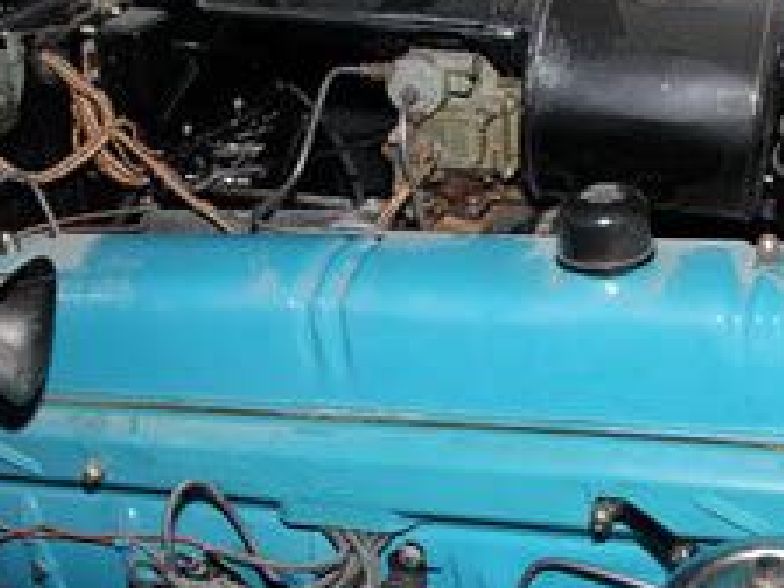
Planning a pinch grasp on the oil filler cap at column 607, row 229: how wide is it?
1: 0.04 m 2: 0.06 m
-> 2
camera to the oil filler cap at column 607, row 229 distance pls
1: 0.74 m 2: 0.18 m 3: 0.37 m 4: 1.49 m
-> 4
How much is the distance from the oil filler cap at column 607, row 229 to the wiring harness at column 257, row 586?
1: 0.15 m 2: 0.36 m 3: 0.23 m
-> 2
